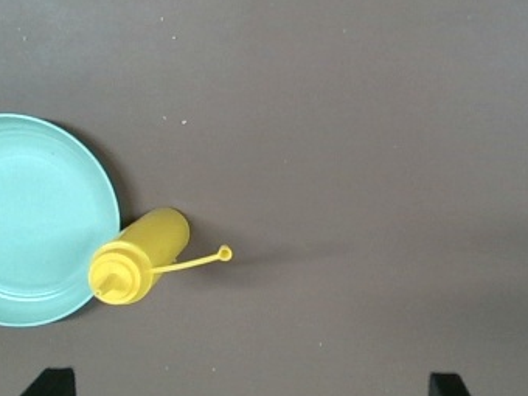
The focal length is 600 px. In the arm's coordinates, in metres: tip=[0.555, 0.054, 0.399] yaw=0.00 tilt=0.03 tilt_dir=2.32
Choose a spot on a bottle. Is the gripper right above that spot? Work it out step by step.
Bottle: pixel (137, 258)
Spot straight below the gripper: (291, 192)
Error right in the image ≈ -0.107 m
Error up in the image ≈ -0.028 m
Image right, in the arm's axes = (cos(yaw), sin(yaw)) = (cos(0.00), sin(0.00)) = (1.000, 0.000)
Image up, in the arm's axes = (-sin(yaw), cos(yaw)) = (0.000, 1.000)
Move = error right × image right + error up × image up = -0.107 × (1.000, 0.000) + (-0.028) × (0.000, 1.000) = (-0.107, -0.028) m
New position = tip + move = (0.555, 0.054) + (-0.107, -0.028) = (0.448, 0.026) m
Distance to move = √((-0.107)² + (-0.028)²) = 0.111 m
Lined up (within 0.02 m)? 0.111 ≥ 0.02, so no
